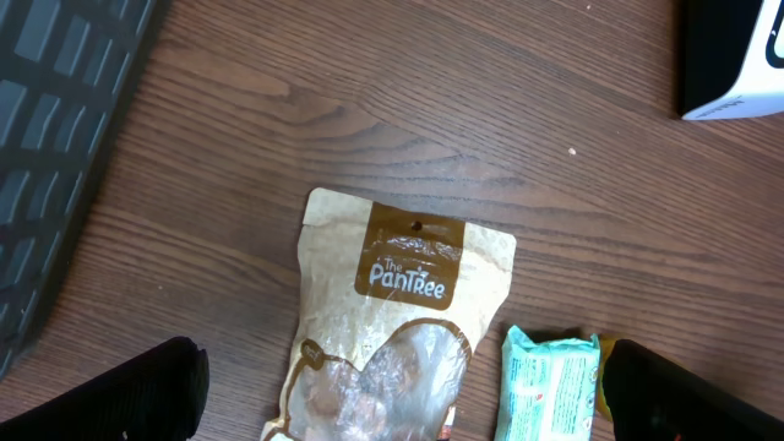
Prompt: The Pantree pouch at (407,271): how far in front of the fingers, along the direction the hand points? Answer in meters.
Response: 0.157 m

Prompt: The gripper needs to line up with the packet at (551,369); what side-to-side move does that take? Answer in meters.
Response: Right 0.116 m

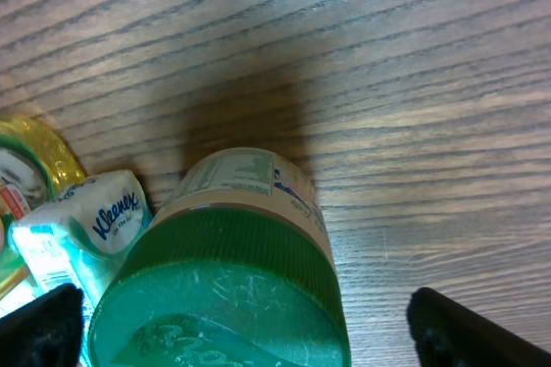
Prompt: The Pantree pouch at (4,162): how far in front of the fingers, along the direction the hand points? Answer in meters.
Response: 0.040 m

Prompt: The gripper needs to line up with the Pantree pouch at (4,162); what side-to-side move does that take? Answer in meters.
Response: Left 0.093 m

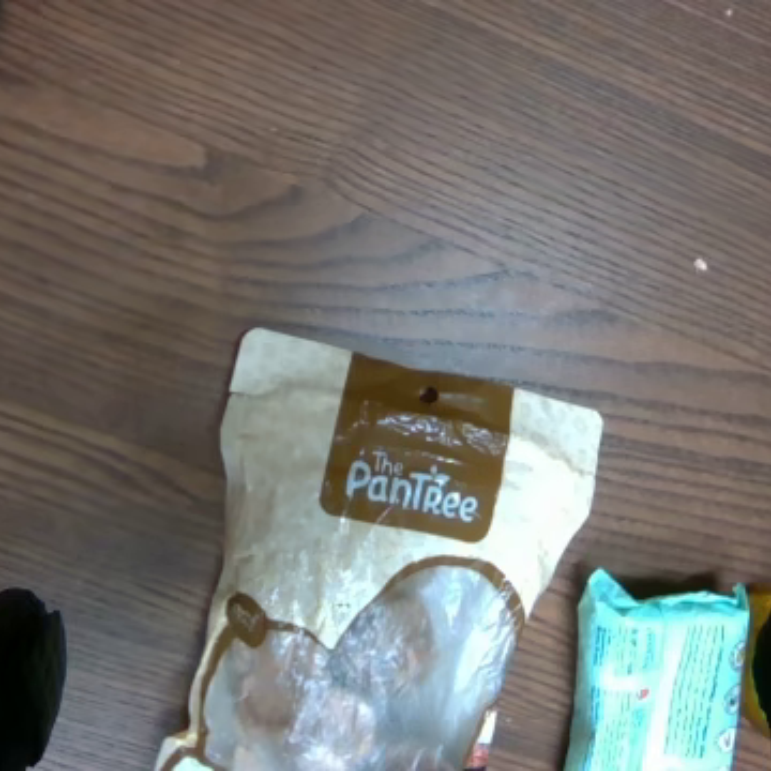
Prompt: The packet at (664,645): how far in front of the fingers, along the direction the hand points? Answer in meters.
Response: 0.142 m

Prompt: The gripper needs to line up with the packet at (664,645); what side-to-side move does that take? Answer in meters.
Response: Right 0.116 m

